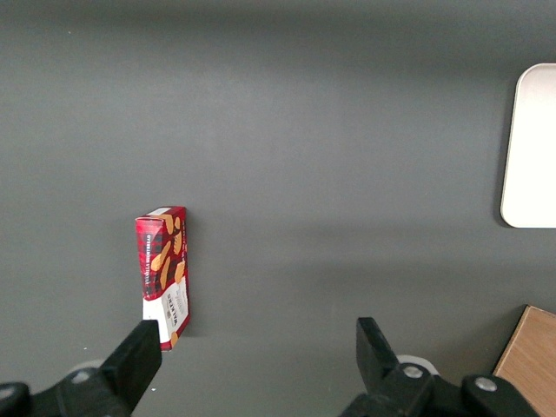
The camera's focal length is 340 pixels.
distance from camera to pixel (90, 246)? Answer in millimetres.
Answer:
550 millimetres or so.
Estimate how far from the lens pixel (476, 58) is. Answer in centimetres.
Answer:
The camera is 51.1 centimetres from pixel (476, 58).
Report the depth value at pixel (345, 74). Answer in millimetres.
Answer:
I'd say 513 millimetres.
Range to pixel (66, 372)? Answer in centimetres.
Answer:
62.8 centimetres, roughly.
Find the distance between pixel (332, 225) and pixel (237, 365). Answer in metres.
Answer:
Roughly 0.298 metres.
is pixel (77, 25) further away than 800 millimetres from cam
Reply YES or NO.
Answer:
NO
